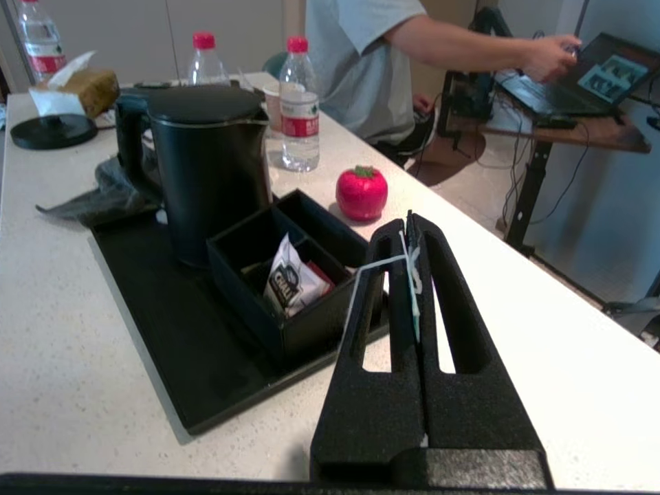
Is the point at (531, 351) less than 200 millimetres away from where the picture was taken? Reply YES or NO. NO
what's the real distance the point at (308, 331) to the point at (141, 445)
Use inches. 6 inches
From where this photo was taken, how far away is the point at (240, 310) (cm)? 48 centimetres
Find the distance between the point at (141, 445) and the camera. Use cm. 37 centimetres
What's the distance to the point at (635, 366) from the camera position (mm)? 425 millimetres
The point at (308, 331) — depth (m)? 0.41 metres
